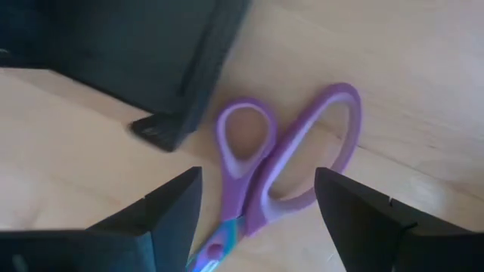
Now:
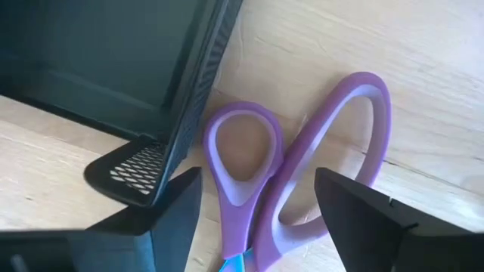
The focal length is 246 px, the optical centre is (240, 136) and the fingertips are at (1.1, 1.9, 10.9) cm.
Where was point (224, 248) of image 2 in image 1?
[222, 210]
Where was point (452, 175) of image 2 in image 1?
[410, 159]
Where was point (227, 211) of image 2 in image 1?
[227, 182]
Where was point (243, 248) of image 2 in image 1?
[238, 213]
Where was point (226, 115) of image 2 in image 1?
[233, 107]
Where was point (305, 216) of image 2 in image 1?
[291, 193]
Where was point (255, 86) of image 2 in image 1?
[255, 85]
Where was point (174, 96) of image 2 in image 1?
[187, 85]
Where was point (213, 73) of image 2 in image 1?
[220, 72]
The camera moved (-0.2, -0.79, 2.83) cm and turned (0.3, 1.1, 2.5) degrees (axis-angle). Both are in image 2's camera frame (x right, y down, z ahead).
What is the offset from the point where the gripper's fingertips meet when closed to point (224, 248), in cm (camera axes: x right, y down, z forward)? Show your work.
In image 1: (222, 210)
Lens distortion: small
Corrected for the turn = (222, 210) rotated by (-0.3, -1.1, -2.5) degrees = (220, 212)
Disparity in y = 212 - 248 = -36 px
Pixels from centre = 212 - 136 = 76 px
Depth = (focal length * move down - pixels from centre * move ahead) / disparity = (246 * (-0.79) - 76 * 2.83) / (-36) = (-194.34 - 215.08) / (-36) = -409.42 / (-36) = 11.4 cm
Right of the camera = (x - centre x) * depth / focal length = (224 - 240) * 11.4 / 246 = -0.7 cm
Down from the camera = (y - centre y) * depth / focal length = (248 - 136) * 11.4 / 246 = 5.2 cm
From the fingertips = (right, down, depth) - fingertips = (-0.7, 5.2, 11.4) - (1.1, 1.9, 10.9) = (-1.8, 3.3, 0.5) cm
Is that point where the fingertips would close? no
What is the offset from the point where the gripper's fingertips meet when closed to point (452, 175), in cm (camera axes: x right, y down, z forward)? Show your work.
In image 1: (410, 159)
Lens distortion: small
Corrected for the turn = (410, 159) rotated by (-0.3, -1.1, -2.5) degrees = (404, 153)
Disparity in x = 404 - 452 = -48 px
Pixels from centre = 404 - 240 = 164 px
Depth = (focal length * move right - pixels from centre * move ahead) / disparity = (246 * (-0.2) - 164 * 2.83) / (-48) = (-49.2 - 464.12) / (-48) = -513.32 / (-48) = 10.7 cm
Right of the camera ≈ 9.4 cm
Down from the camera ≈ 1.7 cm
From the fingertips = (right, down, depth) - fingertips = (9.4, 1.7, 10.7) - (1.1, 1.9, 10.9) = (8.3, -0.2, -0.2) cm
Is that point where the fingertips would close? no
